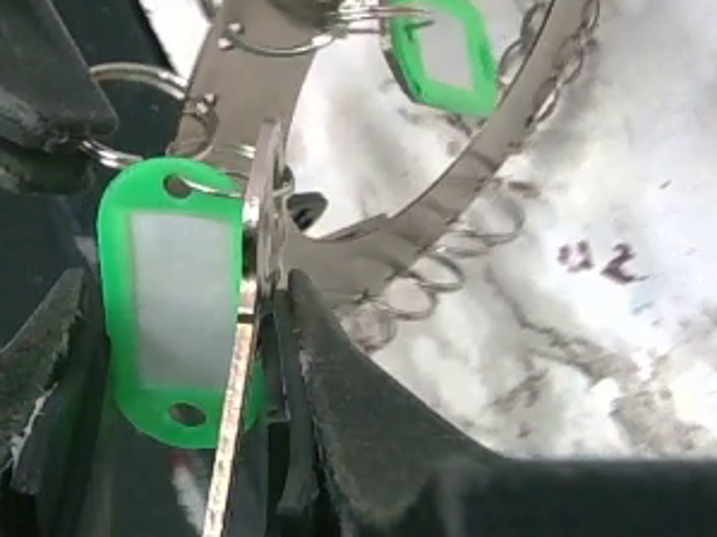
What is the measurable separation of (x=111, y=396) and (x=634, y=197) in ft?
0.551

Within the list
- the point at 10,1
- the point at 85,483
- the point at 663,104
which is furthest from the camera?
the point at 663,104

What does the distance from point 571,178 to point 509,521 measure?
0.754 feet

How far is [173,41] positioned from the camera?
0.307 metres

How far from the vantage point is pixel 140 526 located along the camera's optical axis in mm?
338

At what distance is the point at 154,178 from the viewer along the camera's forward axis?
11.5cm

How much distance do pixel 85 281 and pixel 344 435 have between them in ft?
0.198

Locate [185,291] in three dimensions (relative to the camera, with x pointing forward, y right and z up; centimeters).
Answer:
(12.2, -2.3, -0.3)

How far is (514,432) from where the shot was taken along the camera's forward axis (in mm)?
273

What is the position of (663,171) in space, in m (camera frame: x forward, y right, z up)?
(0.245, 0.076, 0.025)

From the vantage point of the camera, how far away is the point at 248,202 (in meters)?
0.116

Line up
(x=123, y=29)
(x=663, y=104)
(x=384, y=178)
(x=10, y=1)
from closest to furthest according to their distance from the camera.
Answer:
(x=10, y=1) → (x=663, y=104) → (x=384, y=178) → (x=123, y=29)

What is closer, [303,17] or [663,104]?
[303,17]

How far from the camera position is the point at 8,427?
0.083 m

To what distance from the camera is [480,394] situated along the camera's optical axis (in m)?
0.275

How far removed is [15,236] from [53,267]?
2.3cm

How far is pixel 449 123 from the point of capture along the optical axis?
26.7 centimetres

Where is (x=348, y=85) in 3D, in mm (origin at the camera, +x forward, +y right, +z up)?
(280, -3, 55)

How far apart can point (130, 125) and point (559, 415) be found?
6.64 inches

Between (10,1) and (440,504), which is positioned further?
(10,1)

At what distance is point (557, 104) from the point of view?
0.830ft

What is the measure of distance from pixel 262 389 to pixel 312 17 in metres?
0.059

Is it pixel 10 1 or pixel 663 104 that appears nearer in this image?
pixel 10 1
